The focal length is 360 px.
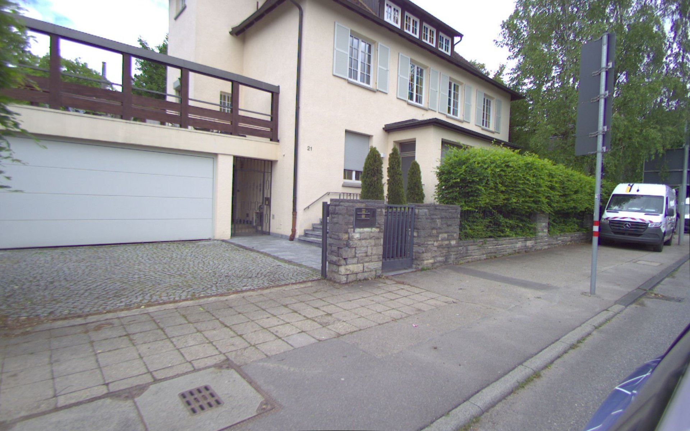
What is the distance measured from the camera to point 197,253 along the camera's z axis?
841cm

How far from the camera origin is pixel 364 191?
10.1 meters

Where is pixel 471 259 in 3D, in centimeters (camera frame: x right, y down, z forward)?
(329, 116, 897)

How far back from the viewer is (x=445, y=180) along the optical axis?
921 centimetres

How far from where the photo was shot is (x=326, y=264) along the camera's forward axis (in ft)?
21.3

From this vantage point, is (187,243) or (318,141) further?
(318,141)

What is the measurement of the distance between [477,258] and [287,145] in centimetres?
664

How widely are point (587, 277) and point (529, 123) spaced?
543 inches

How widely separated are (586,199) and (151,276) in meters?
14.8

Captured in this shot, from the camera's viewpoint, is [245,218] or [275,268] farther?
[245,218]

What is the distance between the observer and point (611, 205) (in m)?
14.7

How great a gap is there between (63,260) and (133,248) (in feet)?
5.52

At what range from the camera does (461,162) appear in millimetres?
8823

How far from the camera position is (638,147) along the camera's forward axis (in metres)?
17.6

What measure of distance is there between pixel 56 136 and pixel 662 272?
14756mm

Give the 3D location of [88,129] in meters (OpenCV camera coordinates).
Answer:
(-6.07, -1.91, 8.61)

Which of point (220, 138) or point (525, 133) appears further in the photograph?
point (525, 133)

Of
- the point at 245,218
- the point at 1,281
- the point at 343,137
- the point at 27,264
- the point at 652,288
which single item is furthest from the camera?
the point at 245,218

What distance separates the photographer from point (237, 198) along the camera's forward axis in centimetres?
1155

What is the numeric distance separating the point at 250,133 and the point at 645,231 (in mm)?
14504

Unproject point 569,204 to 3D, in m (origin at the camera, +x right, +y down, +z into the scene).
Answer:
(8.12, -0.23, 12.67)

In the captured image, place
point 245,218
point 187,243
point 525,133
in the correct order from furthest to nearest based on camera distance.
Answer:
point 525,133 > point 245,218 > point 187,243

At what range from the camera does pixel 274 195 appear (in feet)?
40.3
